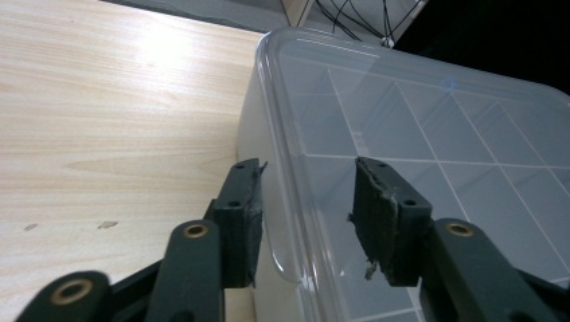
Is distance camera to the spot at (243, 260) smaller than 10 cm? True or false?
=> True
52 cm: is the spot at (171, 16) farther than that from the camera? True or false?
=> False
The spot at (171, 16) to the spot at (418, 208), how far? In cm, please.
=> About 27.1 cm, straight-line.
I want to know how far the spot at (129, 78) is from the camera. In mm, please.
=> That's 208 mm.
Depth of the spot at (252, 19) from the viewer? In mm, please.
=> I'd say 1547 mm.
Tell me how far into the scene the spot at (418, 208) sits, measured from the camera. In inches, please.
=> About 2.8 in from the camera.
